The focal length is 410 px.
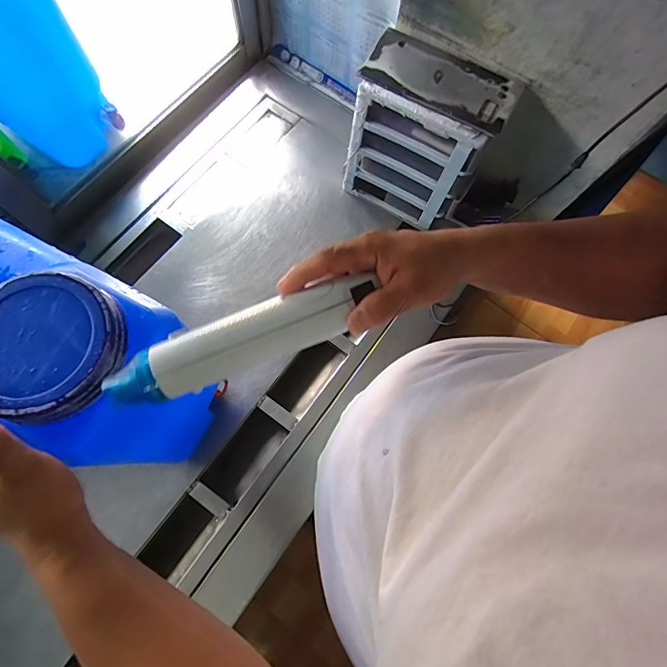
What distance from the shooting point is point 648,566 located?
0.161 meters

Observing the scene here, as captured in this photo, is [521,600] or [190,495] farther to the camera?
[190,495]

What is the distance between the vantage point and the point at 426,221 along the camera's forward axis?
0.791 metres

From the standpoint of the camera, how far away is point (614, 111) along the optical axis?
1.916 feet

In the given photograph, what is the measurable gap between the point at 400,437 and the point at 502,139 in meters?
0.593

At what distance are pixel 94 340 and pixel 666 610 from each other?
1.183 ft

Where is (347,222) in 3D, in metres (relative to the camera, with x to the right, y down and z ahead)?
(0.029, -0.225, 0.821)

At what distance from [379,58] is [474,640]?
70.9 cm

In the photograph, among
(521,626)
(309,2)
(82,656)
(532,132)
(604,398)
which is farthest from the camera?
(309,2)

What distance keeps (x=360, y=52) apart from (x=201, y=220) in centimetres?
45.5

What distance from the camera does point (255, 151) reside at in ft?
2.833

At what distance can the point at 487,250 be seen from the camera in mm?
322

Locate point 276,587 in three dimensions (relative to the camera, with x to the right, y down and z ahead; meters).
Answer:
(-0.158, 0.704, 1.170)

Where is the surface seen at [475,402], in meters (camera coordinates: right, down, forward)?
(0.103, 0.049, 0.297)

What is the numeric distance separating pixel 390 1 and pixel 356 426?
2.341 feet

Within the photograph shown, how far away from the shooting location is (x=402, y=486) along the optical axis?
0.289 m

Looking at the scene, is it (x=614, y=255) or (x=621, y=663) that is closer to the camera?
(x=621, y=663)

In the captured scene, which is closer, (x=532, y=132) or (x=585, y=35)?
(x=585, y=35)

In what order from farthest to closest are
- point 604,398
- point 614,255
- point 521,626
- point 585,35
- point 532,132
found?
point 532,132
point 585,35
point 614,255
point 604,398
point 521,626

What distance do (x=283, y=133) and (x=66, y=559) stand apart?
0.837 metres

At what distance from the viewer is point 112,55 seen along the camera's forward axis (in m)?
1.193

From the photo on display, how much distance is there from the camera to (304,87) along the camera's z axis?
90.1cm

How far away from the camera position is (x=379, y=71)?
0.615 meters
